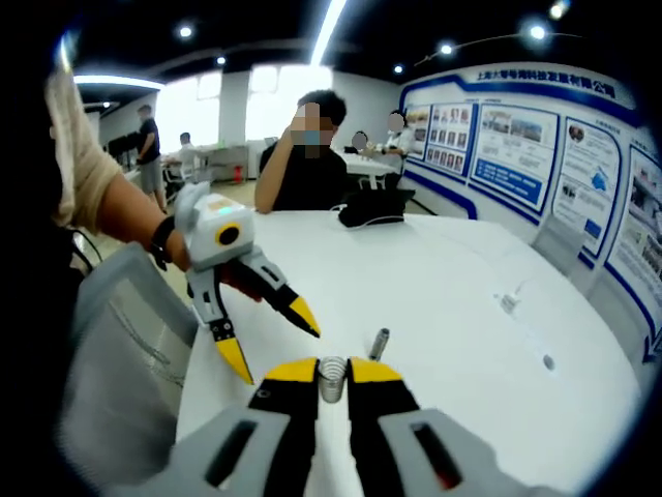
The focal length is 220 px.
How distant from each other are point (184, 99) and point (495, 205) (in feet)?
19.280

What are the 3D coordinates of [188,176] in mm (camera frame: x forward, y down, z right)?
(3178, -1481, -2699)

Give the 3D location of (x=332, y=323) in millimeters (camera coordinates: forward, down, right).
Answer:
(319, 101, -3)

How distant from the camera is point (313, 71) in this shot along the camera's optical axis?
126.94 inches

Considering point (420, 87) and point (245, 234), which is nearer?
point (245, 234)

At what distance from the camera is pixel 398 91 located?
3606 millimetres

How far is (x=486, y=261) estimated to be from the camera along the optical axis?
533mm

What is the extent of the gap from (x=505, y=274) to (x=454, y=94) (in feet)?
10.580

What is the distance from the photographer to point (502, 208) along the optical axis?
1.848 meters

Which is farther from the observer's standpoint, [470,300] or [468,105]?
[468,105]

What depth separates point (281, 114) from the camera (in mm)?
3624

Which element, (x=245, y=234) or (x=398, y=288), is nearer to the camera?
(x=245, y=234)

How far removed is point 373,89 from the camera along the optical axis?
11.716 ft

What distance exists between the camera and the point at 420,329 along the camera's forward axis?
0.315 m

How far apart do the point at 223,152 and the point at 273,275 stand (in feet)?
15.368

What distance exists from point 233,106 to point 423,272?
4.840m

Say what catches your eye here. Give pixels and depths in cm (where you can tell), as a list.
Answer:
- bare pin (380, 345): 24.6 cm
- seated person (306, 155): 67.9 cm
- spring (331, 379)

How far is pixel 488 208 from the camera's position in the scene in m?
2.052
